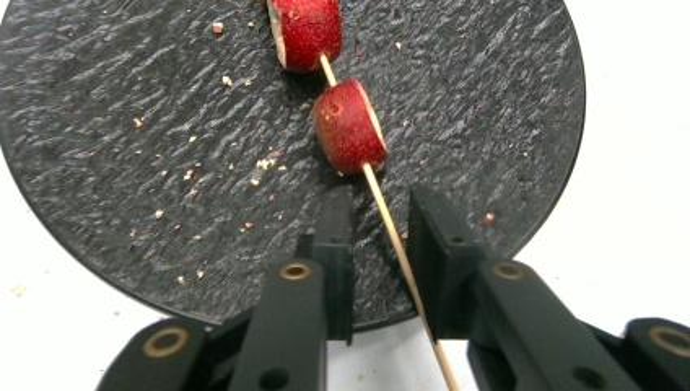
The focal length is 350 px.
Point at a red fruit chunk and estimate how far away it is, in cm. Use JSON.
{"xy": [345, 121], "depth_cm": 10.9}
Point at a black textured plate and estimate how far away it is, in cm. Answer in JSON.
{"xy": [466, 67], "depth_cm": 14.1}
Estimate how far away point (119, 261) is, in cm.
10.0
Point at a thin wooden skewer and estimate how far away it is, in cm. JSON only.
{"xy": [399, 243], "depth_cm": 9.1}
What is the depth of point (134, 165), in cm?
11.5
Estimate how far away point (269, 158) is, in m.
0.125
